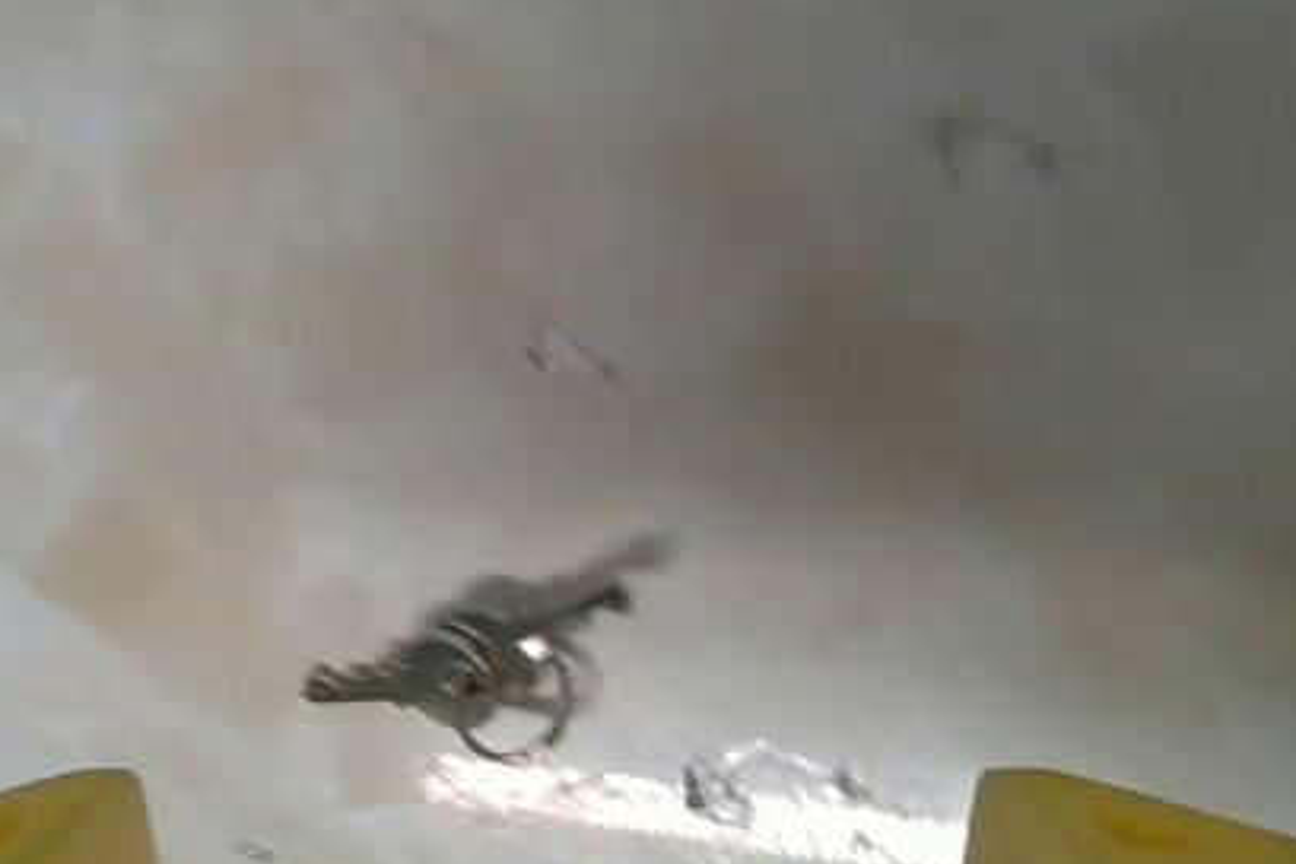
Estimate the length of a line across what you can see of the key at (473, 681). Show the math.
True size ≈ 1.9 cm
Edges: (461, 610), (486, 757)
Apparent size = √((486 − 461)² + (757 − 610)²) = 149 px
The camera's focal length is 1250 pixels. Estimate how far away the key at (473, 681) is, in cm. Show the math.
Depth = focal length × true size ÷ apparent size = 1250 × 1.9 ÷ 149 = 15.9 cm
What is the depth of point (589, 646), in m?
0.149
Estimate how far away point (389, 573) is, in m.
0.160
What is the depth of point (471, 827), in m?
0.157
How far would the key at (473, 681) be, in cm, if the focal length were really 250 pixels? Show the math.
Depth = focal length × true size ÷ apparent size = 250 × 1.9 ÷ 149 = 3.2 cm
